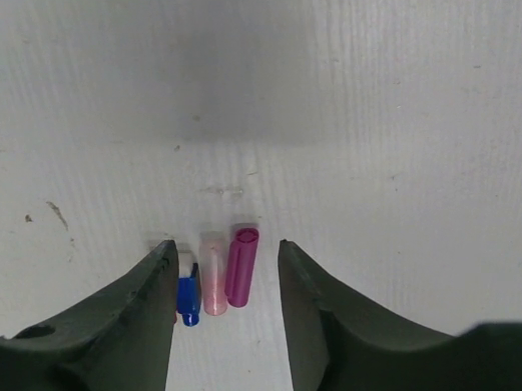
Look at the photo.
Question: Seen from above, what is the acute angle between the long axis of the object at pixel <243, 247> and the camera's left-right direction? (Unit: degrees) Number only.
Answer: 82

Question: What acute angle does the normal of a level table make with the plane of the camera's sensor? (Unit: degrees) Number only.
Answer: 64

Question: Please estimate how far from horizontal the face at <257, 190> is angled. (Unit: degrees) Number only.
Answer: 0

